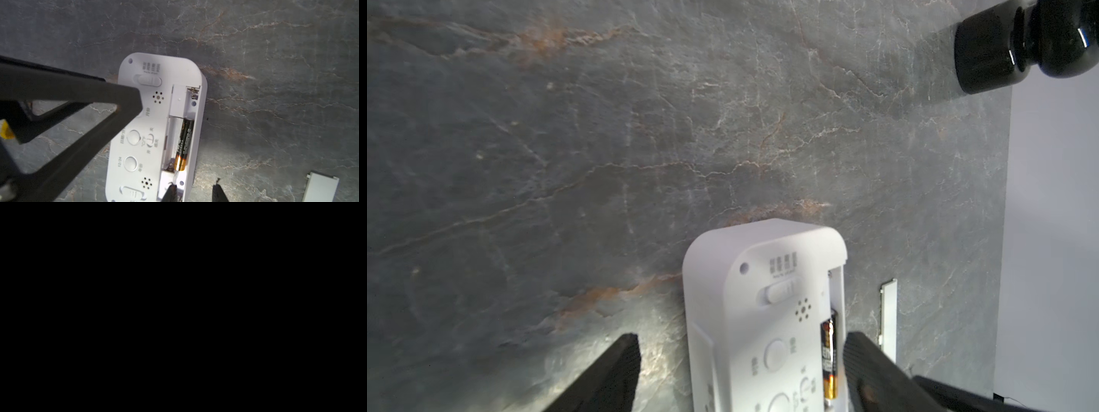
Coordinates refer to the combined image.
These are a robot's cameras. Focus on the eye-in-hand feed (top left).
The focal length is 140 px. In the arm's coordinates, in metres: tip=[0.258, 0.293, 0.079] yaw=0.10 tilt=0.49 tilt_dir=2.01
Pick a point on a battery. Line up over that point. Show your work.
Battery: pixel (185, 143)
Spot straight below the gripper: (204, 160)
Offset right in the image ≈ -0.012 m
Offset up in the image ≈ 0.026 m
Image right, in the arm's axes = (cos(yaw), sin(yaw)) = (cos(0.10), sin(0.10)) = (0.995, 0.100)
Image up, in the arm's axes = (-sin(yaw), cos(yaw)) = (-0.100, 0.995)
Move = offset right × image right + offset up × image up = -0.012 × (0.995, 0.100) + 0.026 × (-0.100, 0.995) = (-0.015, 0.025) m
New position = tip + move = (0.258, 0.293) + (-0.015, 0.025) = (0.243, 0.318) m
Length of the move = √((-0.015)² + 0.025²) = 0.029 m
Lined up already (within 0.02 m)? 0.029 ≥ 0.02, so no
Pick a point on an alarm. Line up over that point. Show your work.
Alarm: pixel (143, 132)
Spot straight below the gripper: (204, 160)
Offset right in the image ≈ -0.049 m
Offset up in the image ≈ 0.034 m
Image right, in the arm's axes = (cos(yaw), sin(yaw)) = (cos(0.10), sin(0.10)) = (0.995, 0.100)
Image up, in the arm's axes = (-sin(yaw), cos(yaw)) = (-0.100, 0.995)
Move = offset right × image right + offset up × image up = -0.049 × (0.995, 0.100) + 0.034 × (-0.100, 0.995) = (-0.052, 0.029) m
New position = tip + move = (0.258, 0.293) + (-0.052, 0.029) = (0.206, 0.322) m
Length of the move = √((-0.052)² + 0.029²) = 0.060 m
Lined up already (within 0.02 m)? 0.060 ≥ 0.02, so no
